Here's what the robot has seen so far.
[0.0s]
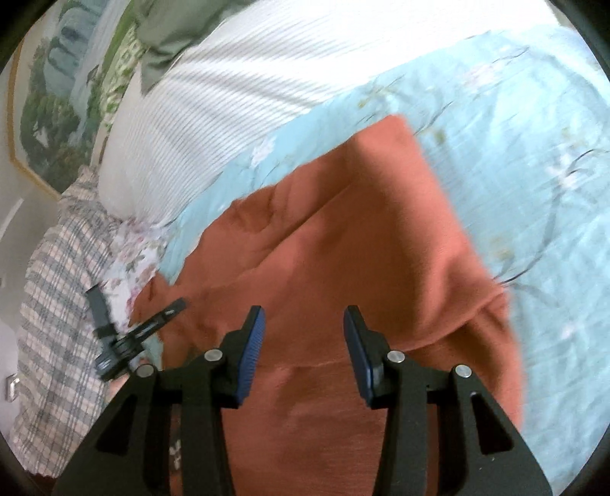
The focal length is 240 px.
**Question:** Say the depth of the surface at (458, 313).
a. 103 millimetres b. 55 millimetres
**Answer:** a

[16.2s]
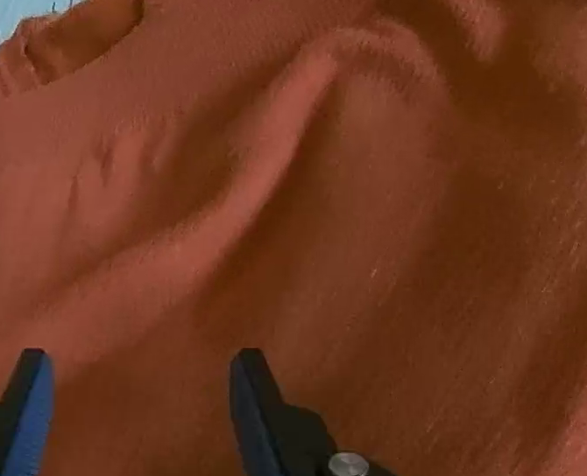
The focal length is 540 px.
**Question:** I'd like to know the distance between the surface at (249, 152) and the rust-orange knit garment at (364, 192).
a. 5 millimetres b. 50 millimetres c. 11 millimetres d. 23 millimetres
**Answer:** b

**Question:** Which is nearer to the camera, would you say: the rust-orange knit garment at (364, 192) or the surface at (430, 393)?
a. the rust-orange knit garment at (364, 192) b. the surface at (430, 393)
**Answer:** b

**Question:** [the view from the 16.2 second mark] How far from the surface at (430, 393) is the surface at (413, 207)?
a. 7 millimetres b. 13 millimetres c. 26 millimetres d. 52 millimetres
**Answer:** d

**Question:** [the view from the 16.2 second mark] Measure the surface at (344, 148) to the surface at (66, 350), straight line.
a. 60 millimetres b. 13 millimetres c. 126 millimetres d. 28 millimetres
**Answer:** c

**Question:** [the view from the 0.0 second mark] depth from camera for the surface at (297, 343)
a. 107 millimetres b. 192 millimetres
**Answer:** b

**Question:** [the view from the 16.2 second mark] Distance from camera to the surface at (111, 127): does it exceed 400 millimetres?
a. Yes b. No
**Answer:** b

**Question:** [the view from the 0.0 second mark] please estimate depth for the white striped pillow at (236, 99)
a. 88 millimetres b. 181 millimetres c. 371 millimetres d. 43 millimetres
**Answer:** c

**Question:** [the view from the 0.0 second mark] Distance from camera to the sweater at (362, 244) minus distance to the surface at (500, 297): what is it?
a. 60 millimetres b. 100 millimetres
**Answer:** b

